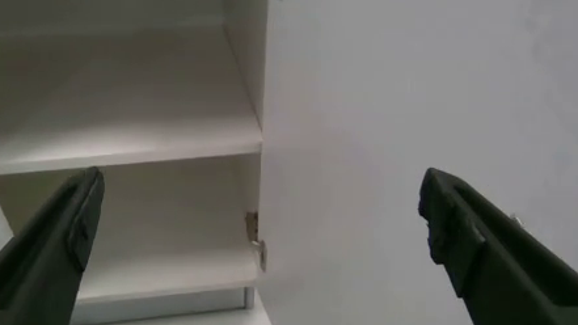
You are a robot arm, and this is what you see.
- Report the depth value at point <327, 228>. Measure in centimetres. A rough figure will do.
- ~41 centimetres.
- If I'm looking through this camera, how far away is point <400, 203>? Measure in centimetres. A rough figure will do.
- ~29 centimetres.
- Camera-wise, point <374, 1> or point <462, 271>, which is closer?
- Point <462, 271>.
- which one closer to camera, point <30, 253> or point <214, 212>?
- Point <30, 253>.
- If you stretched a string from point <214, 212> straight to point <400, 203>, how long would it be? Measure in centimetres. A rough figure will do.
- ~57 centimetres.
